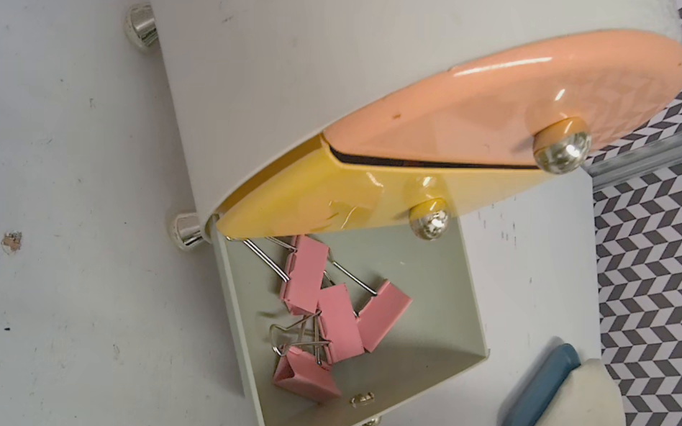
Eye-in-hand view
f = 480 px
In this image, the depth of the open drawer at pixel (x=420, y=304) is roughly 38.6 centimeters.
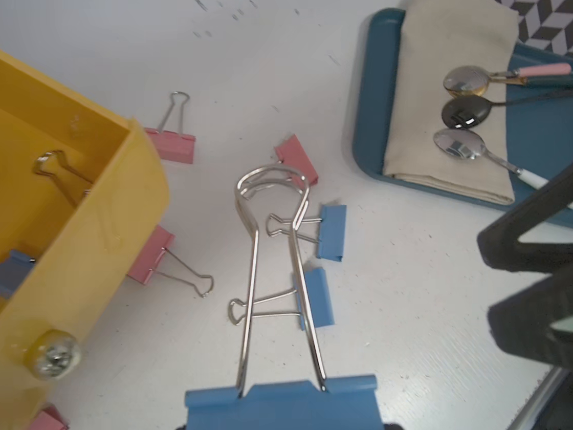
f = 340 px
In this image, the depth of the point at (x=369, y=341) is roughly 32.1 centimeters.
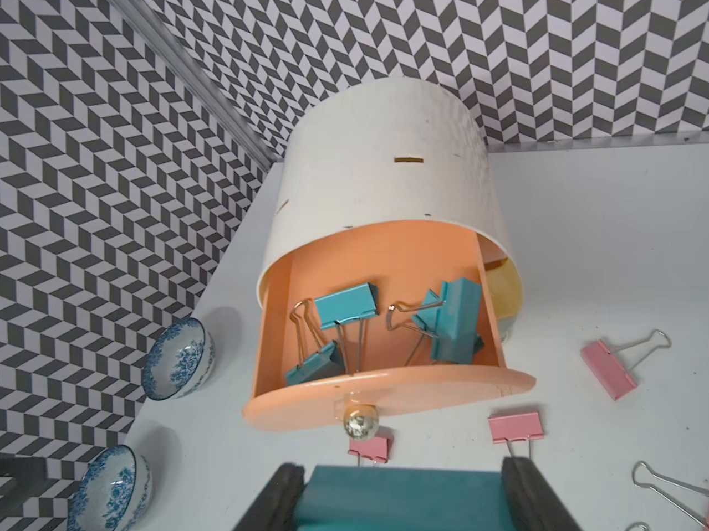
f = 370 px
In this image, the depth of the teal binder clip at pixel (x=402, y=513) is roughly 7.5 centimeters.
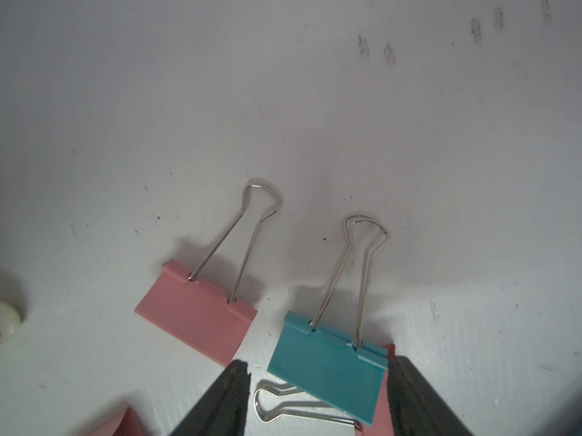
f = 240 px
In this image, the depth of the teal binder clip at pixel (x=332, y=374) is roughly 10.8 centimeters.
